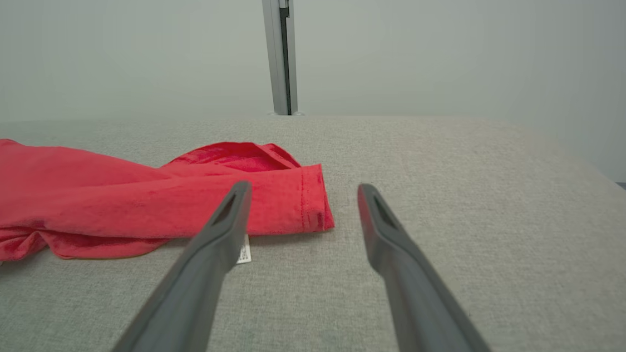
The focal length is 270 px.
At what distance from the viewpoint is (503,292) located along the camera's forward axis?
18.1cm

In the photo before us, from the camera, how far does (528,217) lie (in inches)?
9.32

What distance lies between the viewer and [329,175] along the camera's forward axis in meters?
0.282

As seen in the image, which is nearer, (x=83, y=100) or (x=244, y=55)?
(x=244, y=55)

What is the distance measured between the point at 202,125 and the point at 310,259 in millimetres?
293

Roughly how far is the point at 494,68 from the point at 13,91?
1.328m

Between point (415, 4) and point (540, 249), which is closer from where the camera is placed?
point (540, 249)

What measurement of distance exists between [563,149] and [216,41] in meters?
0.694

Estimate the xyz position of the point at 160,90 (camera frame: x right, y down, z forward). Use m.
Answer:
(-0.412, -0.232, 0.721)

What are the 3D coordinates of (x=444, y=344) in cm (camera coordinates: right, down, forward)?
(2.7, 3.5, 5.6)

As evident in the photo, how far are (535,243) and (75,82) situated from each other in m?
1.028

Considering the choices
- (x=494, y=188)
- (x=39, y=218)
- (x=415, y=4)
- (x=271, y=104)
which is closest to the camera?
(x=39, y=218)

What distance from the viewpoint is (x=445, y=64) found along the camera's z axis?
0.640 meters

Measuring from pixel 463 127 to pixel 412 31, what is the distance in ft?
1.104

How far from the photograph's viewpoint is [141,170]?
0.754 feet

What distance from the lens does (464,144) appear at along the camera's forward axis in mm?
342

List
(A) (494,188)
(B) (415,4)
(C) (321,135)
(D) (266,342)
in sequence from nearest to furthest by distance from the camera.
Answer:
(D) (266,342) → (A) (494,188) → (C) (321,135) → (B) (415,4)

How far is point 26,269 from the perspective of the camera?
19.4 centimetres

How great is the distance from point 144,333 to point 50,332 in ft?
0.594

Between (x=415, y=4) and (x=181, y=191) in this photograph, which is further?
(x=415, y=4)

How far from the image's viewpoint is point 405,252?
0.078 metres

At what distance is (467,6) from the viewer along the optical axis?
0.572 metres

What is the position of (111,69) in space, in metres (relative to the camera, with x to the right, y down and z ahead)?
(-0.533, -0.283, 0.696)
